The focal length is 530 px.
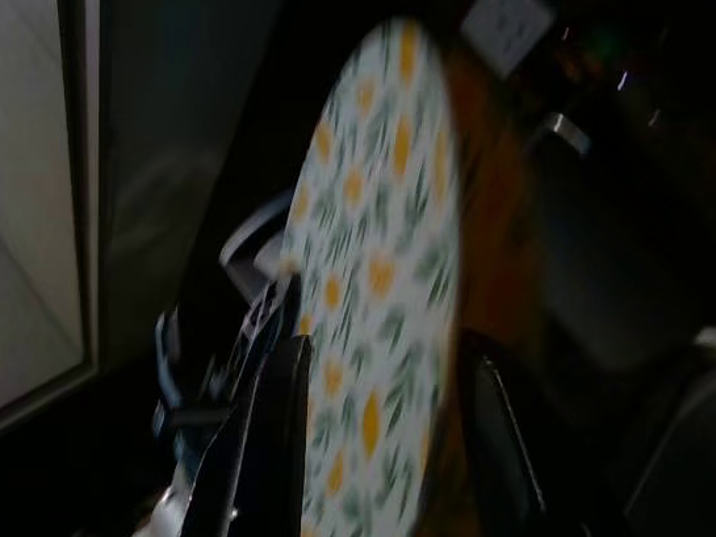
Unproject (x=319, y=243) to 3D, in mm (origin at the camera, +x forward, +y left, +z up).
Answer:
(237, 17, 12)

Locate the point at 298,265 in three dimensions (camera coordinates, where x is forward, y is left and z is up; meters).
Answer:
(0.260, 0.029, 0.002)

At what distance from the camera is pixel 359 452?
6.10 inches

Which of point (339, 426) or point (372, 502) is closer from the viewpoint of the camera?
point (372, 502)

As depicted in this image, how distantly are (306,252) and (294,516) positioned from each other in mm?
187

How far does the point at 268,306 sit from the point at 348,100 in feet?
0.366

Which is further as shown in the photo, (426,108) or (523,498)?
(426,108)

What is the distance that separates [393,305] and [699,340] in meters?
0.427

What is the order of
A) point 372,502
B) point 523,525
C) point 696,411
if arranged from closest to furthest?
point 523,525
point 372,502
point 696,411

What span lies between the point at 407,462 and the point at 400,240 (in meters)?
0.065

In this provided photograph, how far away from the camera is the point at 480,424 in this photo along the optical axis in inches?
3.36

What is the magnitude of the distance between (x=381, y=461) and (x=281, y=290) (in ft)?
0.453

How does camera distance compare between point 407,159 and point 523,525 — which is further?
point 407,159

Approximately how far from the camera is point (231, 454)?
73 mm

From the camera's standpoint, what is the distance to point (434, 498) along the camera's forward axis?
0.111 meters

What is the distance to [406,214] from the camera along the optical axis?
155mm

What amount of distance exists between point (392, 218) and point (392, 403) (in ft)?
0.191

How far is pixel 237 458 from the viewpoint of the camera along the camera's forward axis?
73 millimetres

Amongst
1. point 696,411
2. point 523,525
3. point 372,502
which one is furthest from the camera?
point 696,411

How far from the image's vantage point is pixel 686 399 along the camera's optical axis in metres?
0.452

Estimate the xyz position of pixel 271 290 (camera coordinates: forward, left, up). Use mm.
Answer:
(275, 45, -11)

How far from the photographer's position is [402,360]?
0.455 feet

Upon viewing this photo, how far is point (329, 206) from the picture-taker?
0.232 meters
